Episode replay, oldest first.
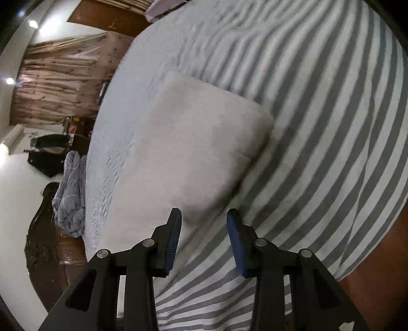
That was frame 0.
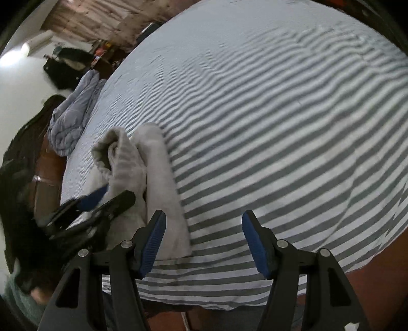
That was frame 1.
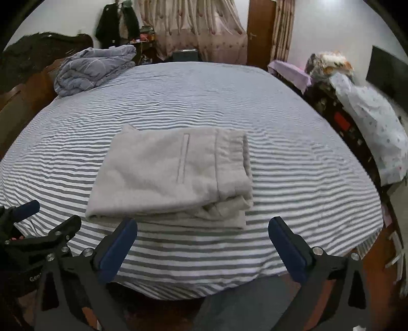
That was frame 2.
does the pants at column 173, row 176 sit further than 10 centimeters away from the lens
yes
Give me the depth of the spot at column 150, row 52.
250.8 centimeters
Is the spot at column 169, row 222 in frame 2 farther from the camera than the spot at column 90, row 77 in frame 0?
no
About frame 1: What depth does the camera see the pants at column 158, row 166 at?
22.3 centimeters
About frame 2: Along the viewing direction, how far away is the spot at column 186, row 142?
28.6 centimeters
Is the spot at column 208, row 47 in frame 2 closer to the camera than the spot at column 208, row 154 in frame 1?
no
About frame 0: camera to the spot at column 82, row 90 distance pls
217.1 centimeters
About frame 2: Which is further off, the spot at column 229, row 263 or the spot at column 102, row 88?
the spot at column 102, row 88
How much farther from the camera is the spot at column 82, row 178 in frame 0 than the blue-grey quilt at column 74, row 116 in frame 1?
35.4 centimeters
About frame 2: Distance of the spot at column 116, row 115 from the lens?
49.1 centimeters
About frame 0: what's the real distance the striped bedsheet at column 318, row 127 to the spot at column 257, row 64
6.7 centimeters
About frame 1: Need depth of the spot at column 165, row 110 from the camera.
31.1 centimeters
